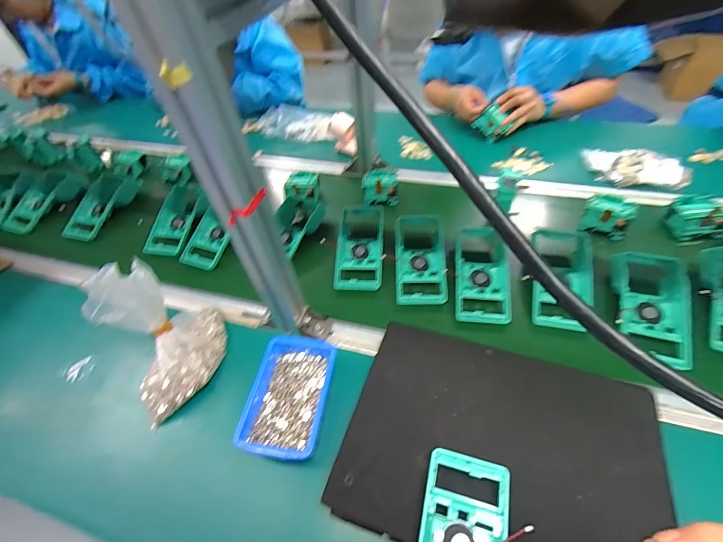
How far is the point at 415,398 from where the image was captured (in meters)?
0.432

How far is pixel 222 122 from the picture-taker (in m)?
0.298

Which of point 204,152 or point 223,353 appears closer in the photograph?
point 204,152

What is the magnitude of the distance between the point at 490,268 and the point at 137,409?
0.608 meters

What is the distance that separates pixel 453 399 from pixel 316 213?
17.14 inches

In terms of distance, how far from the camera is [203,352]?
517 millimetres

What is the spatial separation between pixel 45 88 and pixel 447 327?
159.6 centimetres

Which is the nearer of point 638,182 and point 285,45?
point 638,182

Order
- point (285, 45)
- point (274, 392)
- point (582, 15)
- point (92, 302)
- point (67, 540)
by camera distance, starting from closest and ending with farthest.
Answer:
point (582, 15)
point (92, 302)
point (274, 392)
point (285, 45)
point (67, 540)

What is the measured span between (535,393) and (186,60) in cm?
48.8

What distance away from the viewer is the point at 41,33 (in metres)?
1.215

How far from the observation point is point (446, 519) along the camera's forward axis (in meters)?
0.352

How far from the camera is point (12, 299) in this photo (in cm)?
70.3

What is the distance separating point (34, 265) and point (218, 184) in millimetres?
684

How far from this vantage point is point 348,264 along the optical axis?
622mm

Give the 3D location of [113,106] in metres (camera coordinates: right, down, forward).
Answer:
(-0.925, -0.613, 1.275)

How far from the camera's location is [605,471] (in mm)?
367

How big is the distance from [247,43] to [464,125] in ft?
2.175

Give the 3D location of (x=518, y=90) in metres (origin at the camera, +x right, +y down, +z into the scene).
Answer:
(0.380, -0.437, 0.830)

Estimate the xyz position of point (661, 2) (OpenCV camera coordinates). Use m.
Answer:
(0.233, -0.208, 0.265)

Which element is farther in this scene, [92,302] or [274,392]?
[274,392]

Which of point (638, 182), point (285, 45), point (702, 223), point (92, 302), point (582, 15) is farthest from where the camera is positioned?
point (285, 45)

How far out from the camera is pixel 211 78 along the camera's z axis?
27.3 centimetres
